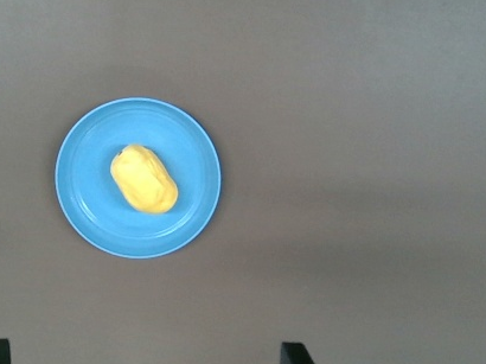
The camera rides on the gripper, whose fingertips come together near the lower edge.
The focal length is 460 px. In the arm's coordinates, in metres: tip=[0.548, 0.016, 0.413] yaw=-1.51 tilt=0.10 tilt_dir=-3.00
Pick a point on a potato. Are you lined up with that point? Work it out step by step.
Potato: at (144, 180)
Where the gripper would land: (164, 165)
Gap right in the picture ~ -0.024 m
Gap up in the picture ~ -0.014 m
Picture right, in the arm's axes = (cos(yaw), sin(yaw)) = (cos(-1.51), sin(-1.51)) = (0.061, -0.998)
Picture up, in the arm's axes = (-sin(yaw), cos(yaw)) = (0.998, 0.061)
Move = gap right * picture right + gap up * picture up = -0.024 * (0.061, -0.998) + (-0.014) * (0.998, 0.061) = (-0.015, 0.023) m
New position = tip + move = (0.548, 0.016) + (-0.015, 0.023) = (0.533, 0.039) m
Distance to move = sqrt((-0.015)**2 + 0.023**2) = 0.027 m
Lined up (within 0.02 m)? 0.027 >= 0.02, so no
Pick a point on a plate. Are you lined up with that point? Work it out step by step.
Plate: at (96, 208)
Where the gripper would land: (164, 165)
Gap right in the picture ~ -0.087 m
Gap up in the picture ~ -0.057 m
Picture right, in the arm's axes = (cos(yaw), sin(yaw)) = (cos(-1.51), sin(-1.51)) = (0.061, -0.998)
Picture up, in the arm's axes = (-sin(yaw), cos(yaw)) = (0.998, 0.061)
Move = gap right * picture right + gap up * picture up = -0.087 * (0.061, -0.998) + (-0.057) * (0.998, 0.061) = (-0.062, 0.083) m
New position = tip + move = (0.548, 0.016) + (-0.062, 0.083) = (0.486, 0.099) m
Distance to move = sqrt((-0.062)**2 + 0.083**2) = 0.104 m
Lined up (within 0.02 m)? 0.104 >= 0.02, so no
